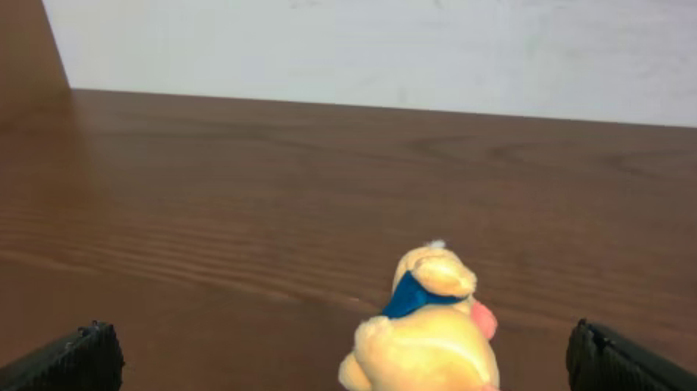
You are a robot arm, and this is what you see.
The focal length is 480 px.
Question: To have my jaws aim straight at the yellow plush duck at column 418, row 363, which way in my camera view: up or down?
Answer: Down

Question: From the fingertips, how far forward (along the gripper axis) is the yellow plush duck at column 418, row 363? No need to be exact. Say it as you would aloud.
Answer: Nine centimetres

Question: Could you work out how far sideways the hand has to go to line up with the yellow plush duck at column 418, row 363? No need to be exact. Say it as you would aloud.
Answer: Four centimetres right

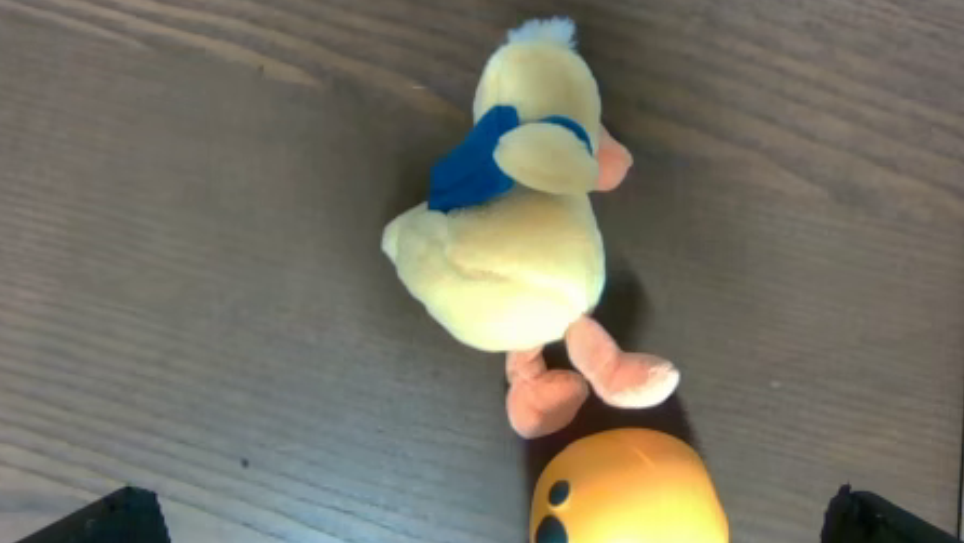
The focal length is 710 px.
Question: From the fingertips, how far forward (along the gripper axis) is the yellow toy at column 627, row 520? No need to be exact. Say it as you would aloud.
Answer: Nine centimetres

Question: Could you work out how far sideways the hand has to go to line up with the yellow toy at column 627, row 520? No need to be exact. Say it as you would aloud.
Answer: Four centimetres right

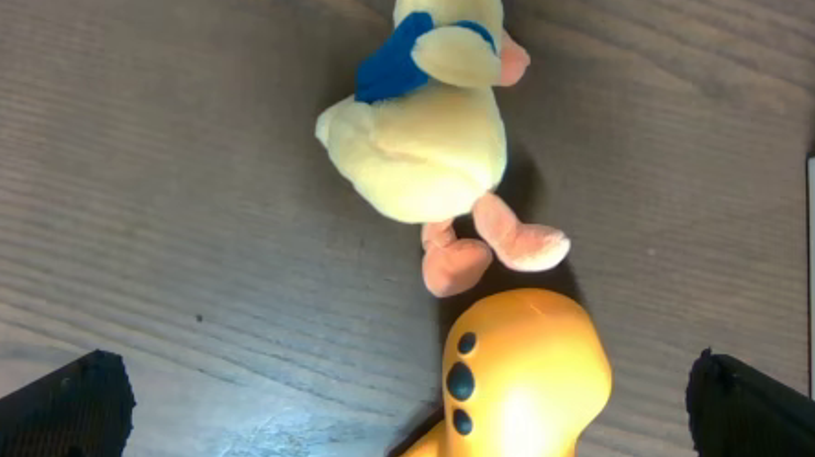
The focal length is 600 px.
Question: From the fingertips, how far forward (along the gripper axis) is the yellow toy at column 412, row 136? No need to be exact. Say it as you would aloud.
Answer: Fourteen centimetres

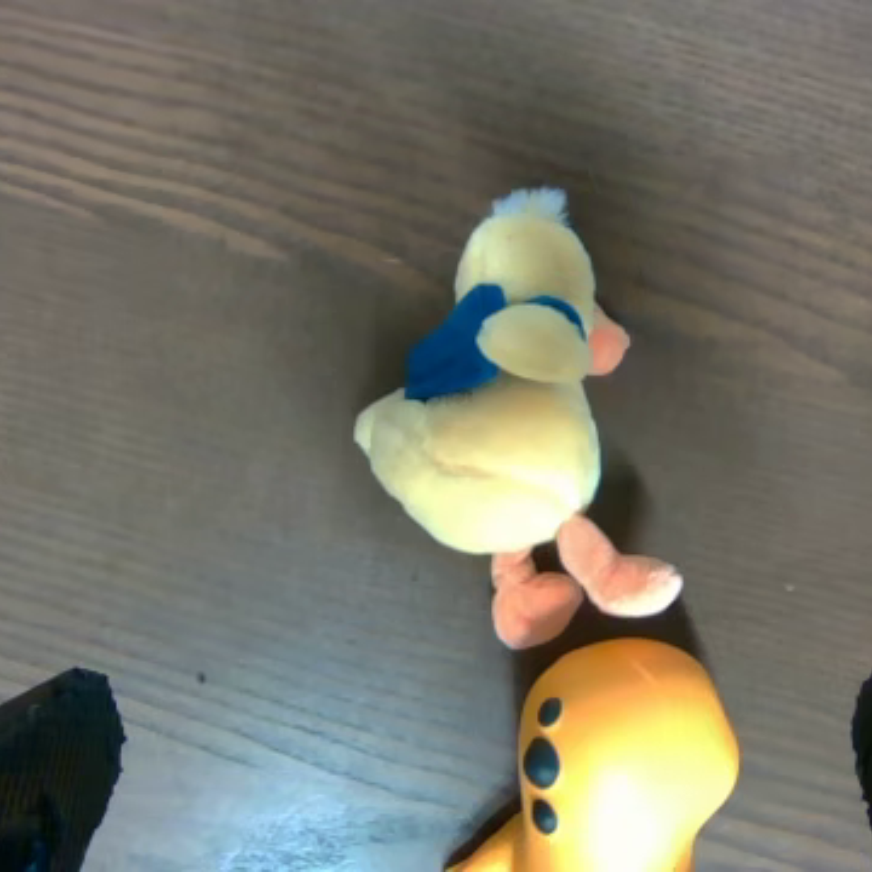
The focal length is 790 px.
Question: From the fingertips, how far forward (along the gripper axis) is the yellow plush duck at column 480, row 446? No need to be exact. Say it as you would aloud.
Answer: Thirteen centimetres

